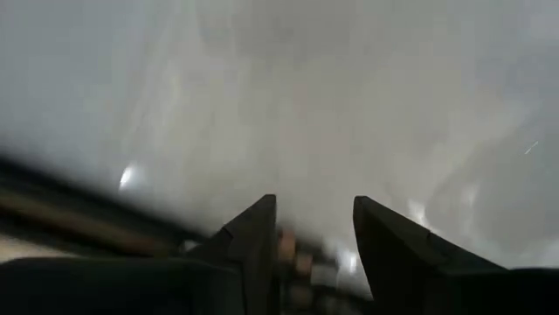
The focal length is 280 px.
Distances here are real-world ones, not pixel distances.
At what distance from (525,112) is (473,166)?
52mm

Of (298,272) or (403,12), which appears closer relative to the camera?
(403,12)

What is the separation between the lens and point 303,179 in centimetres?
23.1

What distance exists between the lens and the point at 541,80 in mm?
193

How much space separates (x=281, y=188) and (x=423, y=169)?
0.383ft

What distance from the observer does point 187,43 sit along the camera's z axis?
171mm

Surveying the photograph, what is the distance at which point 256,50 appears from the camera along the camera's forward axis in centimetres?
17.5

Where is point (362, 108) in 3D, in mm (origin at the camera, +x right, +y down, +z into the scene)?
(56, -37, 199)

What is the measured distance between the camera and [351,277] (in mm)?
304

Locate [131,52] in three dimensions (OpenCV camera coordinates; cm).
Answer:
(-9.2, -6.6, 17.2)

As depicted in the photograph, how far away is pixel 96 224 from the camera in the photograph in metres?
0.228

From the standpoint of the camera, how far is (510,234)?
27.9cm

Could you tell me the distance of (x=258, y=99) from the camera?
0.192m

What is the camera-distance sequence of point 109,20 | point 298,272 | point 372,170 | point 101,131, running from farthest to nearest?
point 298,272, point 372,170, point 101,131, point 109,20

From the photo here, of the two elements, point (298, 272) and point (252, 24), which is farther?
point (298, 272)

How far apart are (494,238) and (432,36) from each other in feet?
0.735

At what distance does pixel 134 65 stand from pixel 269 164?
11.3 centimetres

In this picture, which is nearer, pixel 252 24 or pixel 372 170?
pixel 252 24

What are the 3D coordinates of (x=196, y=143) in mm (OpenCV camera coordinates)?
(-63, -13, 208)

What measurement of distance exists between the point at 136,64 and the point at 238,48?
0.212 ft

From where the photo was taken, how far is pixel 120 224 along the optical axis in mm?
232

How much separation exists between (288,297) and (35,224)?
226mm

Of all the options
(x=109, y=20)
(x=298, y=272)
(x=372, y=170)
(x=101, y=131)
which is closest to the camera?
(x=109, y=20)
